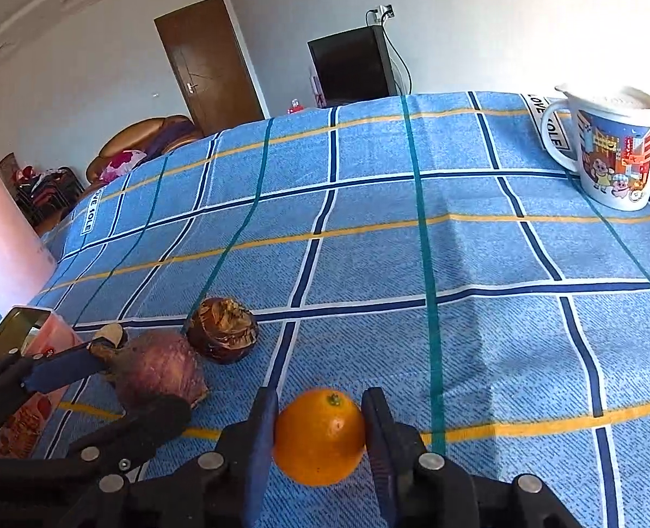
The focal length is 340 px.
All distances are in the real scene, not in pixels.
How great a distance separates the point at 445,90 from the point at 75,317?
4.890 feet

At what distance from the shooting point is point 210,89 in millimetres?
3659

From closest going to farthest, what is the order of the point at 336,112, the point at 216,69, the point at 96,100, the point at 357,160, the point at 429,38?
the point at 357,160 < the point at 336,112 < the point at 429,38 < the point at 96,100 < the point at 216,69

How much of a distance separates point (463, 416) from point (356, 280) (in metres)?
0.105

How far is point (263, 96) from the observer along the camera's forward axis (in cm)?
392.2

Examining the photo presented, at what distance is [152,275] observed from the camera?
275 mm

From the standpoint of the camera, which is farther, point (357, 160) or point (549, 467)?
point (357, 160)

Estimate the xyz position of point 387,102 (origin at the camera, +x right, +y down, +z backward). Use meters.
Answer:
(0.068, -0.179, -0.333)

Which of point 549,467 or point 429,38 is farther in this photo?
point 429,38

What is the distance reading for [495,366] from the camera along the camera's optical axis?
12.7 cm

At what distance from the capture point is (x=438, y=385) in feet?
0.425

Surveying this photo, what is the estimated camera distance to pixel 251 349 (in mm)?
178

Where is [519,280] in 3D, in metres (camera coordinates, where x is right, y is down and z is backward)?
(0.108, 0.006, -0.164)

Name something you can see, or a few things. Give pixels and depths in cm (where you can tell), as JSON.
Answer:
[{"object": "tabletop", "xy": [477, 274], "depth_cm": 17.5}, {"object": "orange", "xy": [320, 437], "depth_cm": 9.2}, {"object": "cartoon-printed white mug", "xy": [610, 146]}]

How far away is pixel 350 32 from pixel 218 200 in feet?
4.868

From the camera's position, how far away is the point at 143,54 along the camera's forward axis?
3003mm

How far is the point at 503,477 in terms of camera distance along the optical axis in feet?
0.290

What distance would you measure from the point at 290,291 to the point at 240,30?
4.487 meters
